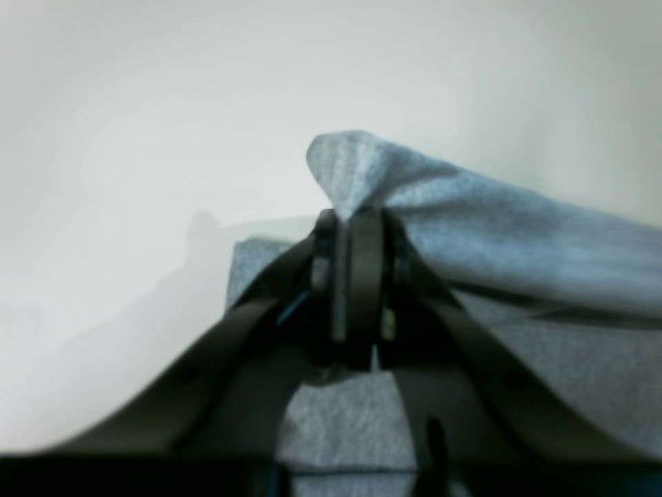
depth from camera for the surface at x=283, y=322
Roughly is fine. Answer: 8 centimeters
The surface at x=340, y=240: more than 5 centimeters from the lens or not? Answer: Yes
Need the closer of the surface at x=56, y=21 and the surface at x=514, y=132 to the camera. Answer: The surface at x=56, y=21
